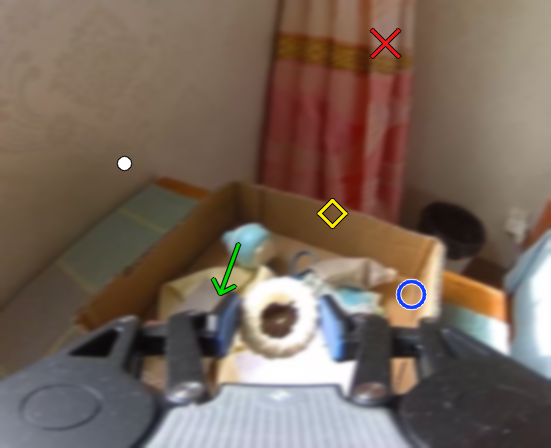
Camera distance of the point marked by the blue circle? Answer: It's 31.7cm away.
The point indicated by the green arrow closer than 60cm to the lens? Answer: Yes.
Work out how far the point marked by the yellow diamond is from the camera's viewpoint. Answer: The depth is 33.7cm.
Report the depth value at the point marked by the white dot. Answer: Somewhere near 43.1cm.
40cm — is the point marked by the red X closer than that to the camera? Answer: No.
